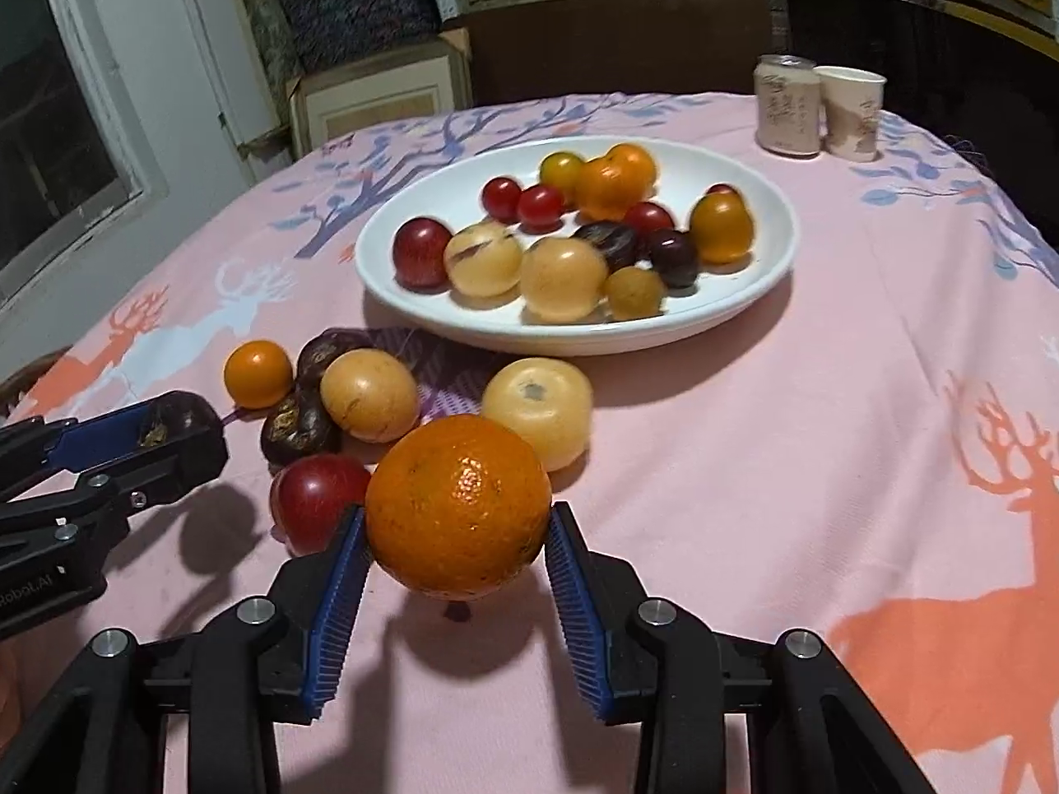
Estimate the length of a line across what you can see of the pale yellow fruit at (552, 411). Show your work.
True size ≈ 4.2 cm
Edges: (503, 368), (589, 444)
Apparent size = √((589 - 503)² + (444 - 368)²) = 115 px
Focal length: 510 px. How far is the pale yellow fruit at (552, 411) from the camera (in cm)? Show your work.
Distance from the camera = focal length · true size / apparent size = 510 · 4.2 / 115 = 18.6 cm
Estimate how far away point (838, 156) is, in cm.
34.0
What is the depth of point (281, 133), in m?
1.511
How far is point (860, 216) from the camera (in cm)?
25.8
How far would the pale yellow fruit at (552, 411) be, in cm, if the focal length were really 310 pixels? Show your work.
Distance from the camera = focal length · true size / apparent size = 310 · 4.2 / 115 = 11.3 cm
